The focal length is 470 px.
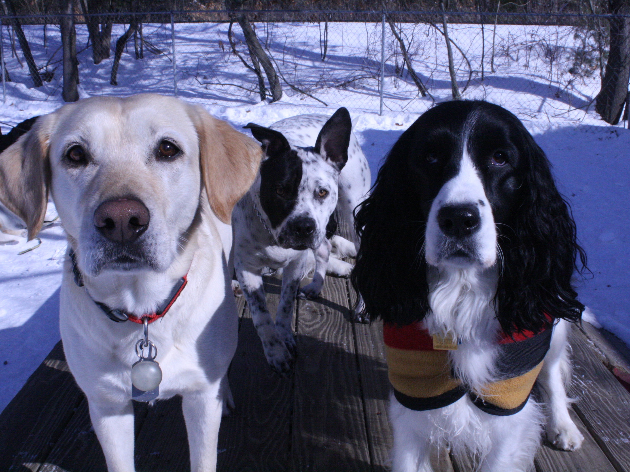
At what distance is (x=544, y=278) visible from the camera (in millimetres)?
1658

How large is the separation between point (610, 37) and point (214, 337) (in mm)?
10248

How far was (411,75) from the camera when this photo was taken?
39.1 ft

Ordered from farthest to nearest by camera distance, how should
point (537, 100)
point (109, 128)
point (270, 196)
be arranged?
point (537, 100)
point (270, 196)
point (109, 128)

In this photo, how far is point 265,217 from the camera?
9.13 ft

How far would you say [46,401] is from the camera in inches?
90.0

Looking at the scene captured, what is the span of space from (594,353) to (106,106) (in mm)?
2684

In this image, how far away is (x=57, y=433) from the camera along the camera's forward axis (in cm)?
211

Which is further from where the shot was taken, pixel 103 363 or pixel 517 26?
pixel 517 26

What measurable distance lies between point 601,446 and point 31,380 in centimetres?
271

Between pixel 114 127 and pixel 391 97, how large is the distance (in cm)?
1056

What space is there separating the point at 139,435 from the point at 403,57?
11165mm

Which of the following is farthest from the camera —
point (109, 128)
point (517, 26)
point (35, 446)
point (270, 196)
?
point (517, 26)

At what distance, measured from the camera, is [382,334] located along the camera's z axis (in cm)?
280

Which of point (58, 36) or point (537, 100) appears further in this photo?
point (58, 36)

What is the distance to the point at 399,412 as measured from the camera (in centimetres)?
178

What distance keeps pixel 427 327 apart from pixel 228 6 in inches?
426

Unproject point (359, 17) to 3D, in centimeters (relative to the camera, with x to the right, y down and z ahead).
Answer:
(136, -663, 1424)

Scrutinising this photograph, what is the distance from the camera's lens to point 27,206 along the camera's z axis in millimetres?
1533

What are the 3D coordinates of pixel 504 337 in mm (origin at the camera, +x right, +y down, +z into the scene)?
(683, 366, 1678)

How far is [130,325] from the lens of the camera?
160 centimetres

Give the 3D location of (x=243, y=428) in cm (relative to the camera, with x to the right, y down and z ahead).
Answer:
(-32, 87, 213)

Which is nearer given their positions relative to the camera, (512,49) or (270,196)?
(270,196)
